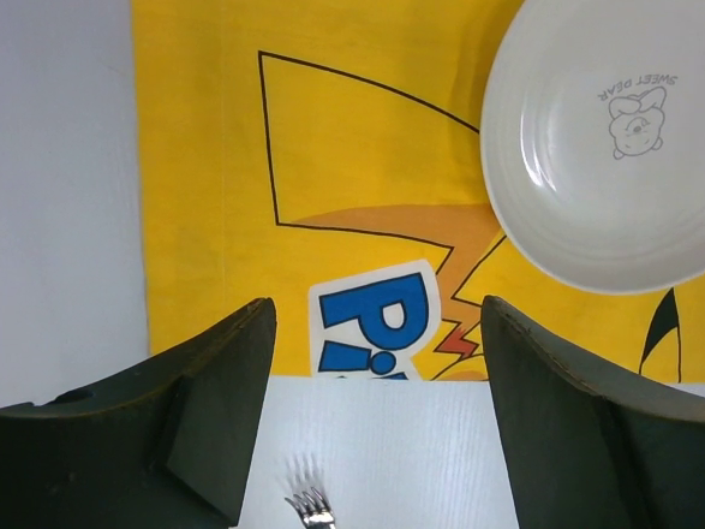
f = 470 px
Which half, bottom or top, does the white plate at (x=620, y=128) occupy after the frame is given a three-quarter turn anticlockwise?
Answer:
bottom
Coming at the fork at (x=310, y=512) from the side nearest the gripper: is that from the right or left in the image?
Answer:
right
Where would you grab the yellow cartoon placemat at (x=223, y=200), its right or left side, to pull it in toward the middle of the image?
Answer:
right
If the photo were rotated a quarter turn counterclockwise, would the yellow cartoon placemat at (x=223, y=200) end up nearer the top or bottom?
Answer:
bottom
